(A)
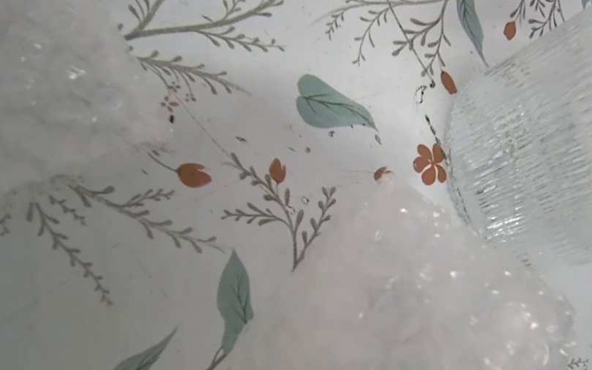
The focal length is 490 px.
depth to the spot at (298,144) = 16.6 cm
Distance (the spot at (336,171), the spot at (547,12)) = 13.4 cm
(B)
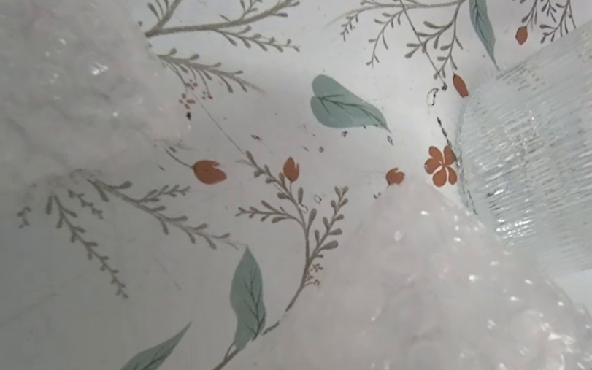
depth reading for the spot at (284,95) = 16.8 cm
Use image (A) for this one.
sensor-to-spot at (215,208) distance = 15.2 cm
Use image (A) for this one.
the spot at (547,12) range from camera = 22.2 cm
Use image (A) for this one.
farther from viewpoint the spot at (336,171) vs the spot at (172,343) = The spot at (336,171)
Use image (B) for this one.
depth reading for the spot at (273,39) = 17.2 cm
